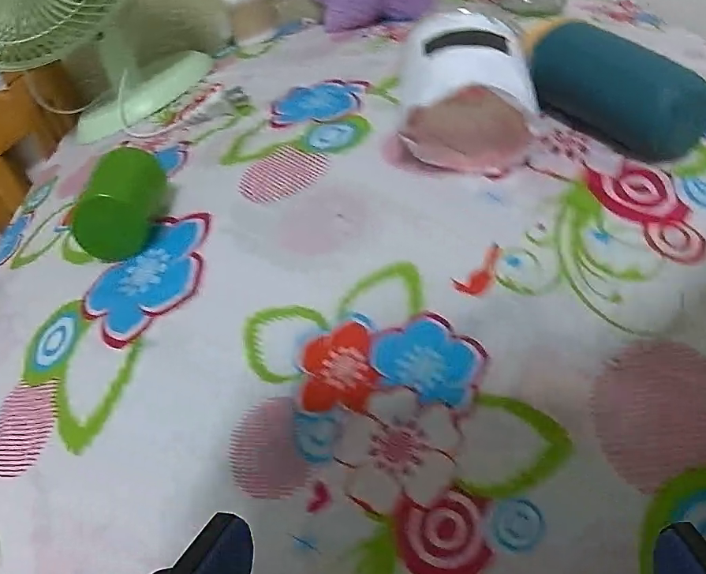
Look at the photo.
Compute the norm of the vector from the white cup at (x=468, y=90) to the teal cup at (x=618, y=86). Estimated: 87 millimetres.
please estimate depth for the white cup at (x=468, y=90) Roughly 198 millimetres.
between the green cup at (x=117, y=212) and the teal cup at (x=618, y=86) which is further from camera It would be the green cup.
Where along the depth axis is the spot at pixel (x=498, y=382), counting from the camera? Depth: 156 millimetres.
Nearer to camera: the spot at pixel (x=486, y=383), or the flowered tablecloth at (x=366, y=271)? Should be the spot at pixel (x=486, y=383).
